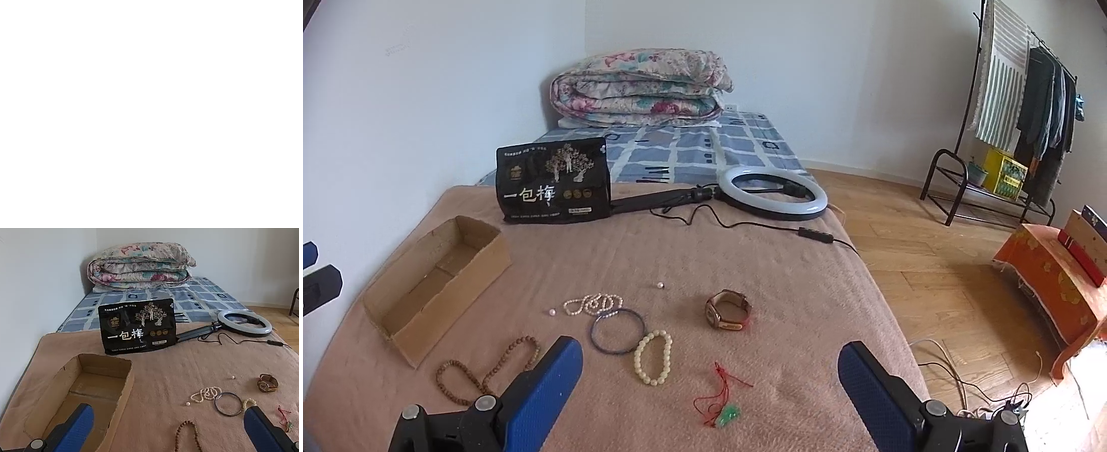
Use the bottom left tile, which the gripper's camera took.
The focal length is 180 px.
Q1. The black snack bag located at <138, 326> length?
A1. The estimated length of the black snack bag located at <138, 326> is 23.6 cm.

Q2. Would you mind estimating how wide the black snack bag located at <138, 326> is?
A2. For the black snack bag located at <138, 326>, the width is 15.7 cm.

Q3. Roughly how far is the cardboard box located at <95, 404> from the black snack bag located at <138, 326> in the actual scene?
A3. The real-world distance between the cardboard box located at <95, 404> and the black snack bag located at <138, 326> is approximately 27.4 cm.

